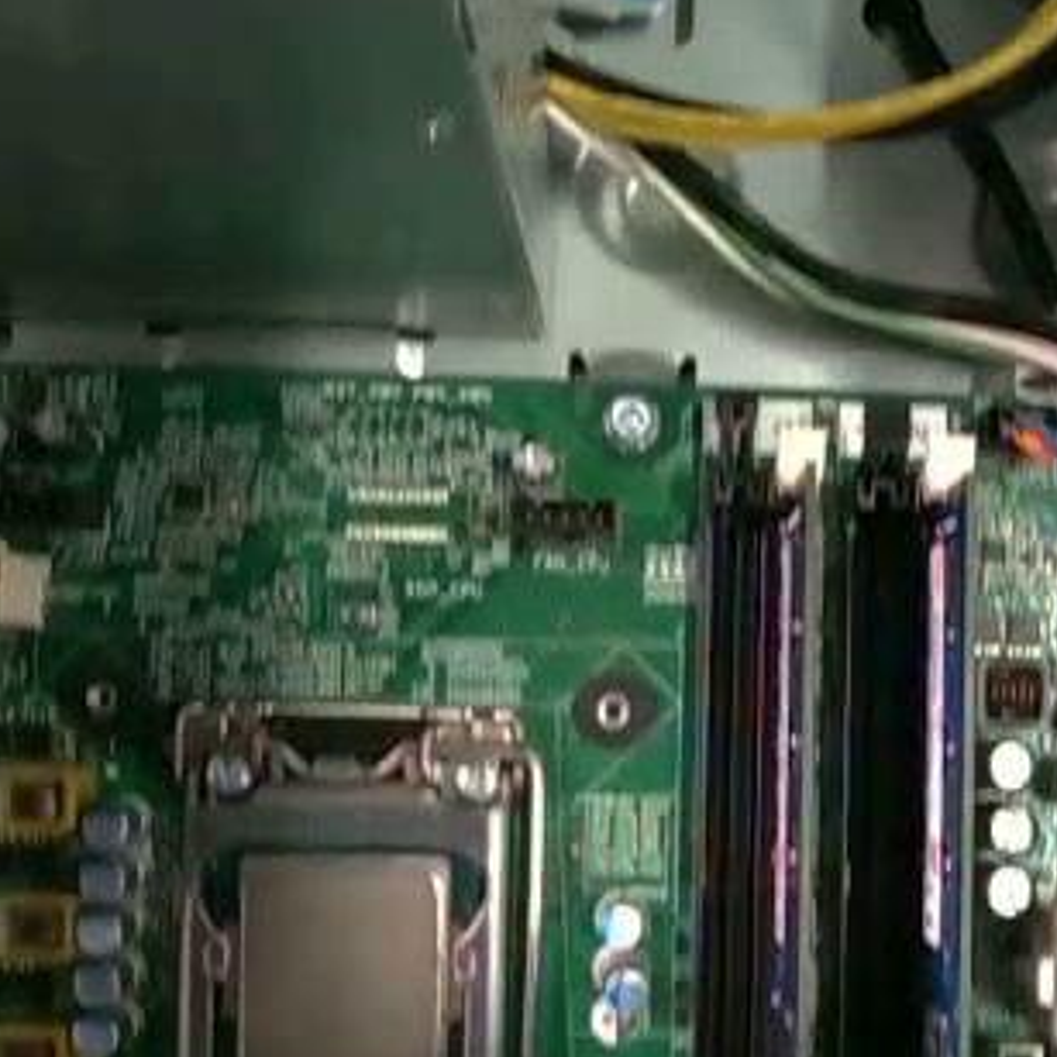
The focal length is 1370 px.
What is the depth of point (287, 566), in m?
0.20
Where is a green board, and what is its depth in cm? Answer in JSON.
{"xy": [256, 538], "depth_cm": 20.2}
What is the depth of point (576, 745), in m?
0.20
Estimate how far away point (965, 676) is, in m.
0.18
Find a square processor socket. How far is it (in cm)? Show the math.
Position in the image: (342, 934)
Opposite edges: (239, 974), (449, 974)
Apparent size = 449 - 239 = 210 px
Actual size ~ 3.0 cm
Distance = focal length * actual size / apparent size = 1370 * 3.0 / 210 = 19.6 cm
